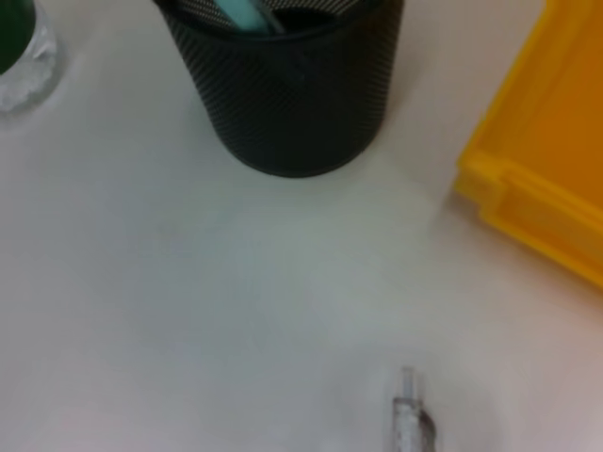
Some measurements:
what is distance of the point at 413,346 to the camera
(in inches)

8.7 in.

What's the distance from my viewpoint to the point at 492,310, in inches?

8.8 in.

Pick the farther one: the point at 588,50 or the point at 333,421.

The point at 588,50.

